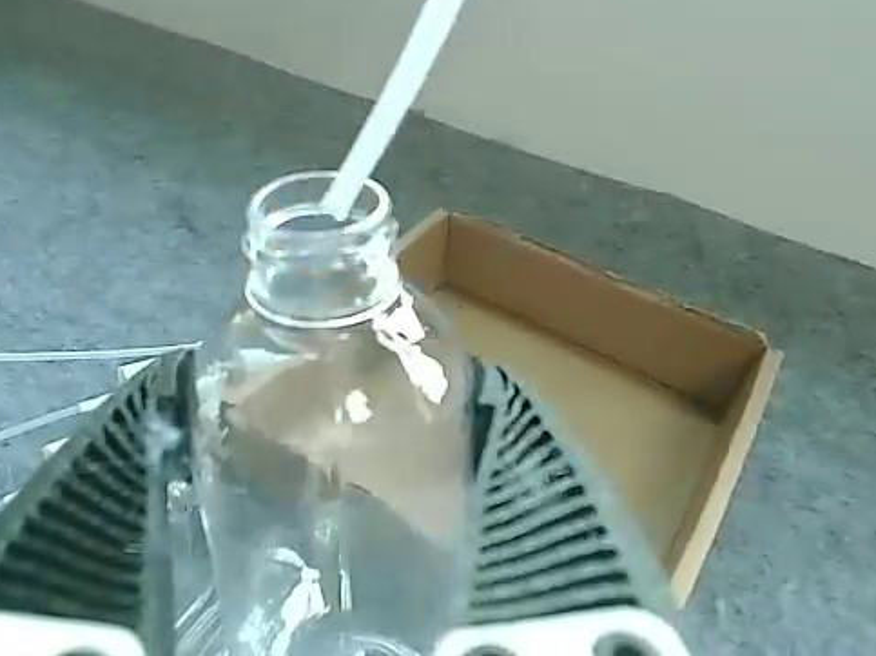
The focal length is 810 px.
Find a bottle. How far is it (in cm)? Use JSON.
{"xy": [334, 475], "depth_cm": 10.8}
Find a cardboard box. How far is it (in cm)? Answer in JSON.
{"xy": [657, 385], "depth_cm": 34.9}
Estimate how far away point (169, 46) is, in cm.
60.9
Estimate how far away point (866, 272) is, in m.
0.434
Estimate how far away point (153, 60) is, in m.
0.586
